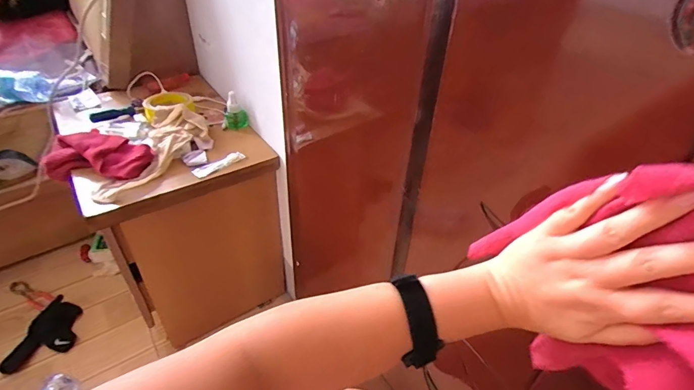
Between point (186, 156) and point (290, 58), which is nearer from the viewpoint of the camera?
point (290, 58)

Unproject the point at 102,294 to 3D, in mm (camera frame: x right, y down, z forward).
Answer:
(-664, 271, 1084)

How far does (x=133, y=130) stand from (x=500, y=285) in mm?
815

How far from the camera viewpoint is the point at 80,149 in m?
0.74

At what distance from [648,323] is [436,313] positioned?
0.435 ft

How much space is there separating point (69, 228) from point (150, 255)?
23.31 inches

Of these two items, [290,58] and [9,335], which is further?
[9,335]

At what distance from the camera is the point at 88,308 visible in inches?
41.21

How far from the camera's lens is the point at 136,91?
3.289 feet

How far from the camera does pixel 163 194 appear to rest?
0.70m

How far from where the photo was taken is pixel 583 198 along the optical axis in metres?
0.26

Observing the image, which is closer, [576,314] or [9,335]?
[576,314]

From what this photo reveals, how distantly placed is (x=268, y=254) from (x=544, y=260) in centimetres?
76.8

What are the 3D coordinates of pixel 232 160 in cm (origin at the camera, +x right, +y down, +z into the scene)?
(-22.1, -6.5, 76.5)

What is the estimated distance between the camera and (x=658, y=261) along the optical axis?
0.756ft

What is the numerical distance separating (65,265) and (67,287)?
68 millimetres

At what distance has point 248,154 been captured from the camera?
0.79 m

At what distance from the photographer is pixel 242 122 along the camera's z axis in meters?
0.89

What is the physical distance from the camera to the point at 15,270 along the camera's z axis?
1.15 m

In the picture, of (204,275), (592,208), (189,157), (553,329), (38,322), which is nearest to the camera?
(592,208)

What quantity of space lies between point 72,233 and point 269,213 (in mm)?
727

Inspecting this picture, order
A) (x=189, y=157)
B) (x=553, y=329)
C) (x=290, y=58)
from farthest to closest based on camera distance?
(x=189, y=157)
(x=290, y=58)
(x=553, y=329)

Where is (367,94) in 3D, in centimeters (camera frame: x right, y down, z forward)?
(7.0, -34.1, 135.7)
